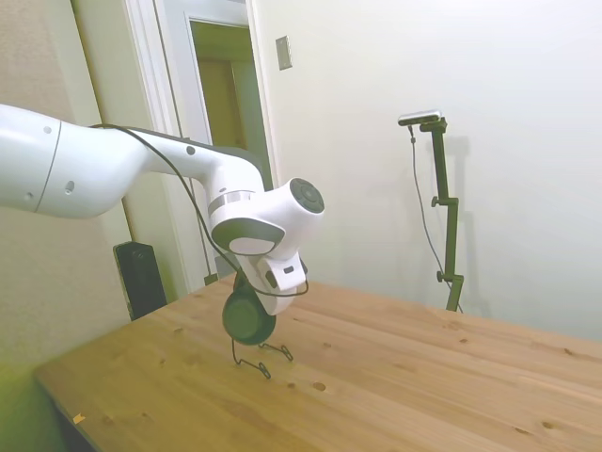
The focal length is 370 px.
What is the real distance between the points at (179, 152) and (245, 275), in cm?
30.4
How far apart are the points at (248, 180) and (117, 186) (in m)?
0.199
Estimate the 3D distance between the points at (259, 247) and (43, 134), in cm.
30.2
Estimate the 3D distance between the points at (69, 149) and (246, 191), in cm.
23.7
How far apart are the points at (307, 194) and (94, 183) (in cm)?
28.8
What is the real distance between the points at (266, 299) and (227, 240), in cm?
20.0
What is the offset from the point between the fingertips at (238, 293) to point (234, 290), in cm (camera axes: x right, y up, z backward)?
-0.6, 0.9, 1.4
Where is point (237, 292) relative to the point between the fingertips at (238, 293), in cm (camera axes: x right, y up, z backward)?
0.2, 0.6, 2.2
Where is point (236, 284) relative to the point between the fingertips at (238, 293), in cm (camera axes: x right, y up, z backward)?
0.0, 2.3, 2.5
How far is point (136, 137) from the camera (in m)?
0.487
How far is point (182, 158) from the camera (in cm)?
55.3
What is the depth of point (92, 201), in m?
0.418
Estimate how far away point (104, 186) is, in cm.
41.9
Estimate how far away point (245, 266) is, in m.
0.736
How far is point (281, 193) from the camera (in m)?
0.561
